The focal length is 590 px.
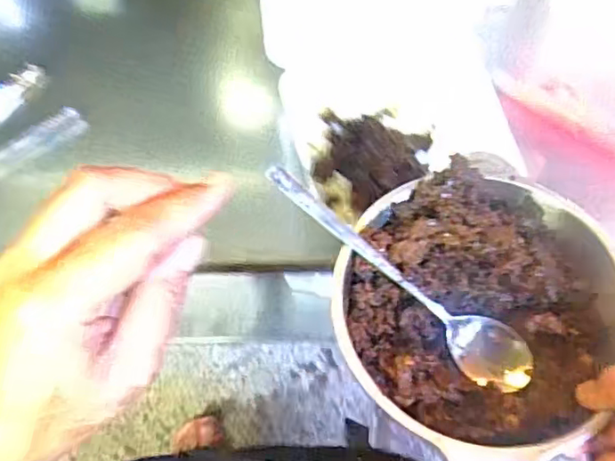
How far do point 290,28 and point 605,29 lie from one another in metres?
0.377

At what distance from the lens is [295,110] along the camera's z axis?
0.528 meters

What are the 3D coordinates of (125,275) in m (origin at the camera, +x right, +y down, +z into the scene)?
(-0.068, 0.017, 0.228)

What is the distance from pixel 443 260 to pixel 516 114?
25.6 centimetres

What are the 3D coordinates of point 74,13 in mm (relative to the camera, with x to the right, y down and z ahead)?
(-252, -235, 659)

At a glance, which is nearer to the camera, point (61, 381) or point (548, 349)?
point (61, 381)

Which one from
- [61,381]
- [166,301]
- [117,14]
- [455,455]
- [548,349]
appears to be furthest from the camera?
[117,14]

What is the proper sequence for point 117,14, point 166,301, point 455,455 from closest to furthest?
point 166,301 → point 455,455 → point 117,14

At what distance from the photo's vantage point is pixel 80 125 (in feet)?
1.884

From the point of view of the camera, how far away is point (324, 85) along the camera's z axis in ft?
1.719

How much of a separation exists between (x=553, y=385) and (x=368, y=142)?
10.17 inches

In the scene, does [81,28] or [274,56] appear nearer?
[274,56]

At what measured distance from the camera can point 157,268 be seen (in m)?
0.250

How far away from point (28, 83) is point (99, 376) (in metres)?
0.441

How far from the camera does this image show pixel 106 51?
0.695 meters

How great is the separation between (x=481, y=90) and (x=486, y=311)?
223 millimetres

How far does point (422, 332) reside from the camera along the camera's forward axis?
38.1 cm

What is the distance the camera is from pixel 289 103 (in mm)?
527

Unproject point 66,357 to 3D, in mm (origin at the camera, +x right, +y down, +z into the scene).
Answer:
(-87, 46, 220)

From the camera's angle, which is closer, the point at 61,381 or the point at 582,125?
the point at 61,381

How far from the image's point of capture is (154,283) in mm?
249

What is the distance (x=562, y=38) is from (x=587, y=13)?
3.8 centimetres

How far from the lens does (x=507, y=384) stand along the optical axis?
1.169 feet
